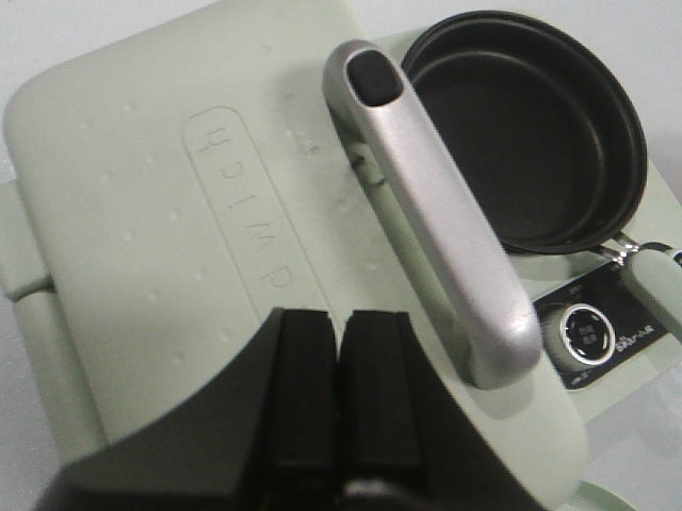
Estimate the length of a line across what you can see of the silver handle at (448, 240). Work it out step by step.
True size ≈ 14.7 cm
Edge pixels: (345, 43), (521, 377)
Size in the image = √((521 - 345)² + (377 - 43)²) = 378 px
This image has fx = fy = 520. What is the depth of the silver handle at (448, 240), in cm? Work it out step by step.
Distance = focal length × true size / size in the image = 520 × 14.7 / 378 = 20.2 cm
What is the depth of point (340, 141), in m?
0.23
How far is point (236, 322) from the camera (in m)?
0.21
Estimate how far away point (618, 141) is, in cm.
34.1
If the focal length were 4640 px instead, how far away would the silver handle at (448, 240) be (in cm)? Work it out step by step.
Distance = focal length × true size / size in the image = 4640 × 14.7 / 378 = 180.4 cm
